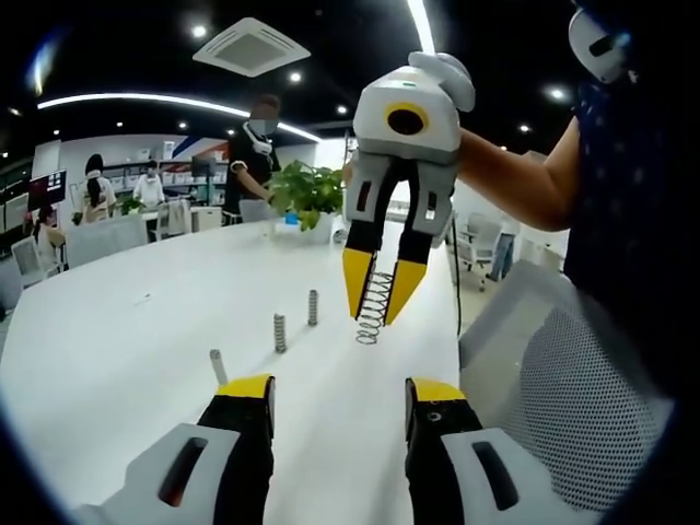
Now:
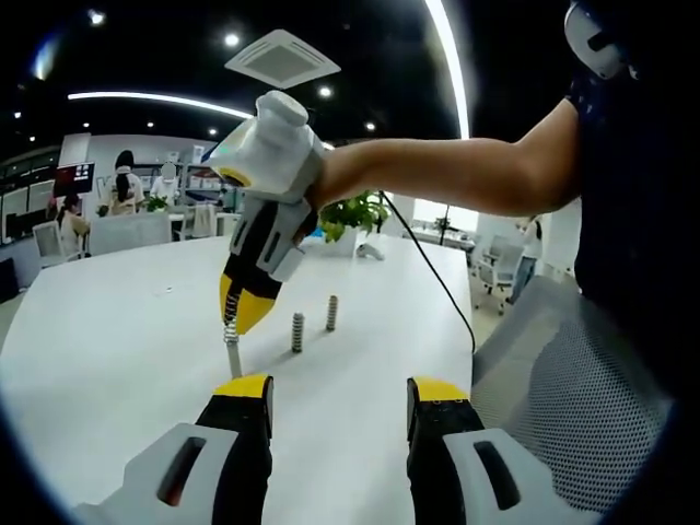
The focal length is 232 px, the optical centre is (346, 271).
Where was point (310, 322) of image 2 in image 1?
[290, 319]
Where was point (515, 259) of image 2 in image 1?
[494, 236]
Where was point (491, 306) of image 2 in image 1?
[472, 283]
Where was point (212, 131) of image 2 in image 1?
[182, 125]
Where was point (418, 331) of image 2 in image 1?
[401, 319]
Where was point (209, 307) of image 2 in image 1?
[189, 312]
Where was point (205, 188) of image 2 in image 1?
[177, 183]
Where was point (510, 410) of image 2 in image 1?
[499, 396]
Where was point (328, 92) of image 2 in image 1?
[298, 77]
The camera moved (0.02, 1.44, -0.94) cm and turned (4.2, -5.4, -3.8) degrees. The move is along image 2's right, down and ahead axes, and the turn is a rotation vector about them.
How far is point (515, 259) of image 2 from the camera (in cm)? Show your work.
In image 1: (494, 236)
Lens distortion: too large to triangulate
Depth ≈ 254.4 cm
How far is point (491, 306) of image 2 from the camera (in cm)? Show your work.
In image 1: (472, 283)
Lens distortion: too large to triangulate
Depth ≈ 282.2 cm
